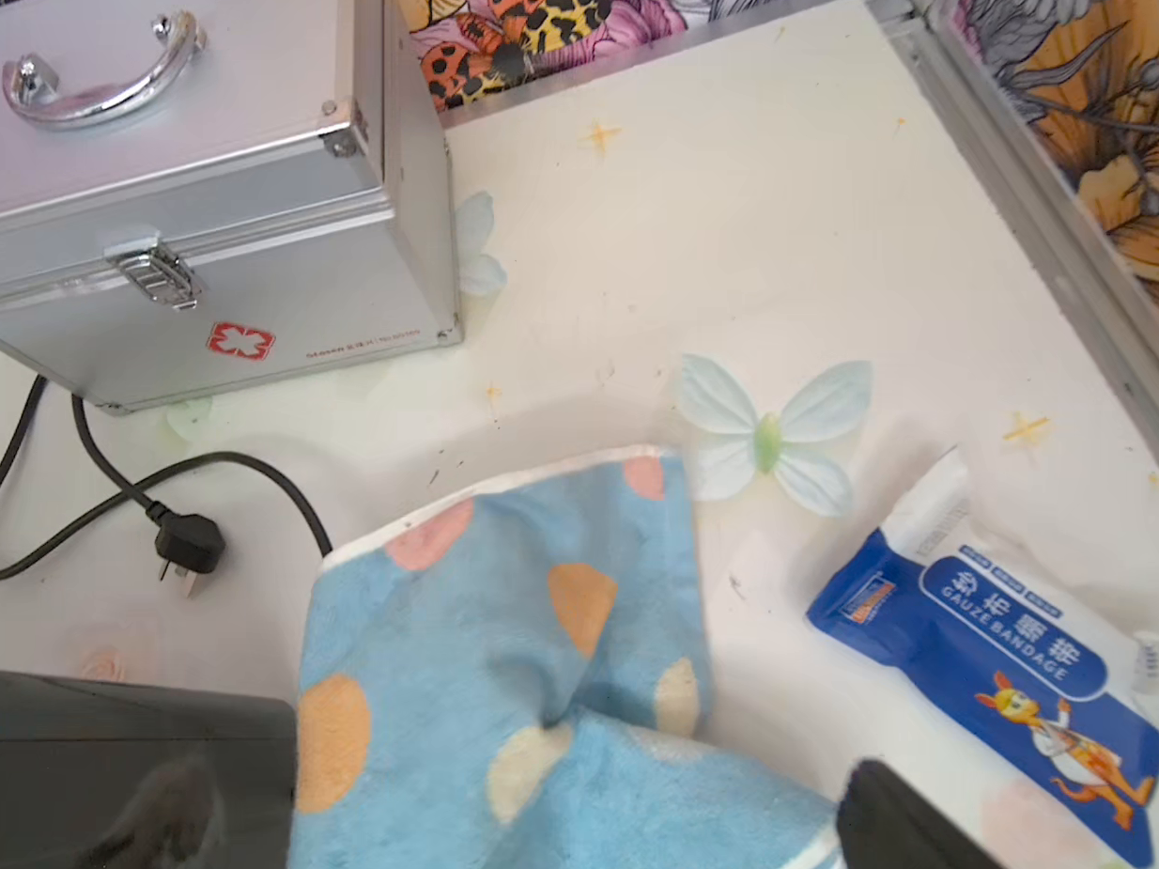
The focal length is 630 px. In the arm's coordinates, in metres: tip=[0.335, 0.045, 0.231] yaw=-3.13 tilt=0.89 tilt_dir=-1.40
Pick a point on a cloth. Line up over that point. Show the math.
Cloth: pixel (518, 804)
Where the gripper would land: (615, 750)
Error right in the image ≈ -0.036 m
Error up in the image ≈ -0.018 m
Image right, in the arm's axes = (cos(yaw), sin(yaw)) = (cos(-3.13), sin(-3.13)) = (-1.000, -0.012)
Image up, in the arm's axes = (-sin(yaw), cos(yaw)) = (0.012, -1.000)
Move = error right × image right + error up × image up = -0.036 × (-1.000, -0.012) + (-0.018) × (0.012, -1.000) = (0.036, 0.018) m
Goal = tip + move = (0.335, 0.045) + (0.036, 0.018) = (0.371, 0.063) m
Distance to move = √(0.036² + 0.018²) = 0.040 m
Lined up to begin with (within 0.02 m)? 0.040 ≥ 0.02, so no
